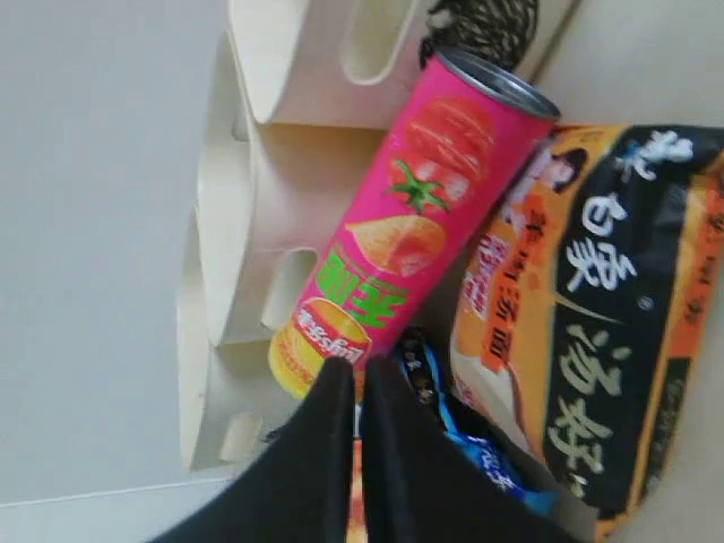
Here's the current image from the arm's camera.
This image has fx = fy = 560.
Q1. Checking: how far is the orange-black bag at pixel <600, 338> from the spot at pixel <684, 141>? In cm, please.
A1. approx 7.5 cm

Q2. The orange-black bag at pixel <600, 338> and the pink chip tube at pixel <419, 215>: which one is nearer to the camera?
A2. The orange-black bag is closer to the camera.

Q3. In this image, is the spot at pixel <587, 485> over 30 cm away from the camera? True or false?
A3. False.

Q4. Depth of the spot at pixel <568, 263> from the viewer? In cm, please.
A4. Looks like 22.3 cm.

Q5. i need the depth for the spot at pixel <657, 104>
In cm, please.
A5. 24.5 cm, roughly.

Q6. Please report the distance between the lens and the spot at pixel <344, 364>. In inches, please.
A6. The depth is 4.4 in.

